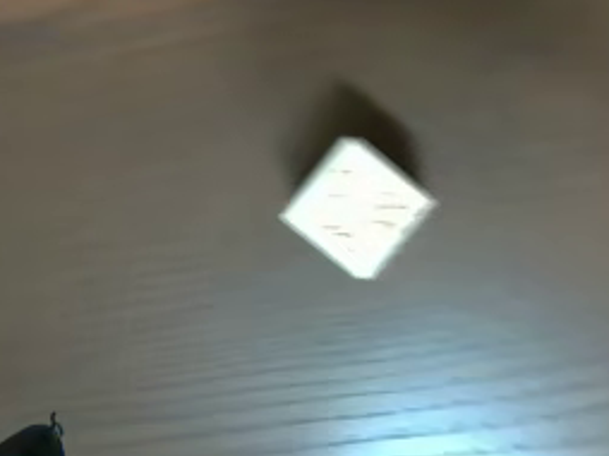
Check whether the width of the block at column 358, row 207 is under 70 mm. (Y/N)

Y.

